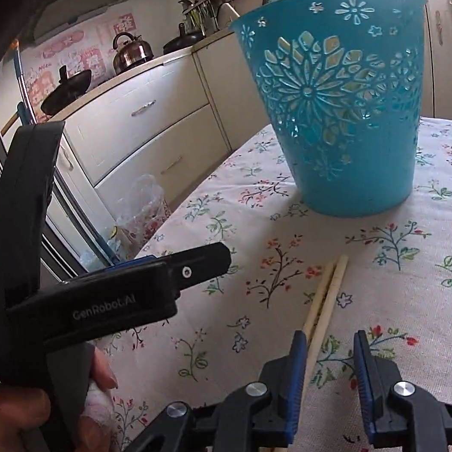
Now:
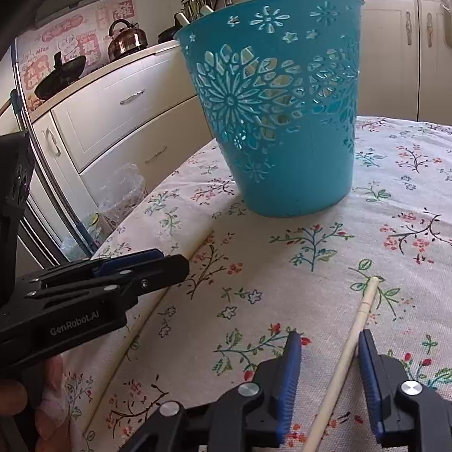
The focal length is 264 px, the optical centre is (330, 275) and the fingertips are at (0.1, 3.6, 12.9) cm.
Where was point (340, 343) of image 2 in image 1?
[446, 340]
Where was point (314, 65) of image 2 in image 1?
[395, 62]
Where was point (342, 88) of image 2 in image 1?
[416, 87]
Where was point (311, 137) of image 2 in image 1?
[389, 134]
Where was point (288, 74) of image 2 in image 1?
[372, 68]
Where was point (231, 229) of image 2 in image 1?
[297, 231]
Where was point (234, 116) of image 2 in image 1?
[309, 108]
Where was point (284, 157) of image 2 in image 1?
[361, 153]
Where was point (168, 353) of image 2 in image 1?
[249, 369]
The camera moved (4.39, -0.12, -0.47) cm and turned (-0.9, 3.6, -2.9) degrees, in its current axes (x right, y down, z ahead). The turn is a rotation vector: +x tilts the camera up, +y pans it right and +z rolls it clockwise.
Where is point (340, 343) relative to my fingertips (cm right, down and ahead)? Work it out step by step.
Same point in image 1: (446, 340)
Lens distortion: too large to triangulate
Depth ≈ 13.1 cm
Right of the camera = (x − centre x) × depth / focal length = (340 − 330) × 13.1 / 264 = 0.5 cm
Down from the camera = (y − centre y) × depth / focal length = (343 − 275) × 13.1 / 264 = 3.4 cm
From the fingertips = (right, down, depth) − fingertips = (0.5, 3.4, 13.1) − (0.1, 3.6, 12.9) = (0.4, -0.2, 0.2) cm
If I closed now, would that point be between the fingertips? yes
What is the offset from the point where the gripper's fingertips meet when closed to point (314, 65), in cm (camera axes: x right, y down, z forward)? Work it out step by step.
Same point in image 1: (395, 62)
Lens distortion: too large to triangulate
Depth ≈ 11.2 cm
Right of the camera ≈ -0.9 cm
Down from the camera ≈ -11.7 cm
From the fingertips = (right, down, depth) − fingertips = (-0.9, -11.7, 11.2) − (0.1, 3.6, 12.9) = (-1.0, -15.3, -1.7) cm
If I closed now, would that point be between the fingertips? no
